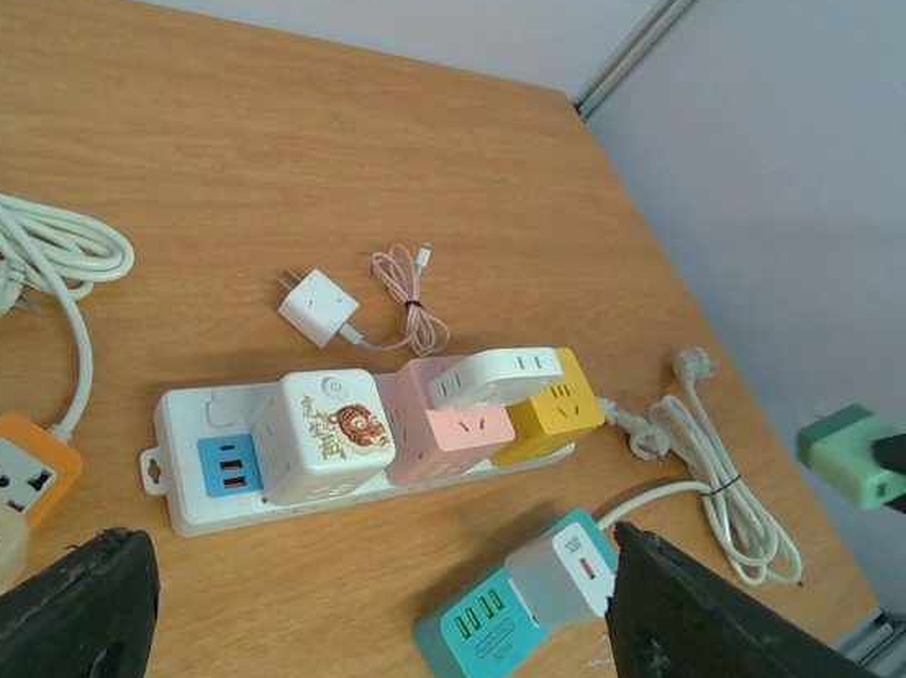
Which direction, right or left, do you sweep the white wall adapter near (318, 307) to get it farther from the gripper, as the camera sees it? left
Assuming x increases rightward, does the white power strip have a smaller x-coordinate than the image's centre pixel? yes
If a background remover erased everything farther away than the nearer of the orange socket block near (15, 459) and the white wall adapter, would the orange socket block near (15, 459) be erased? no
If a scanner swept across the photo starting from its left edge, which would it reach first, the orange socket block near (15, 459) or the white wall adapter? the orange socket block
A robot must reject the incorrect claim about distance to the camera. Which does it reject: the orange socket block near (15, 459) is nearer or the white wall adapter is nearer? the white wall adapter is nearer
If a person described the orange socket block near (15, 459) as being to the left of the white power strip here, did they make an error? no
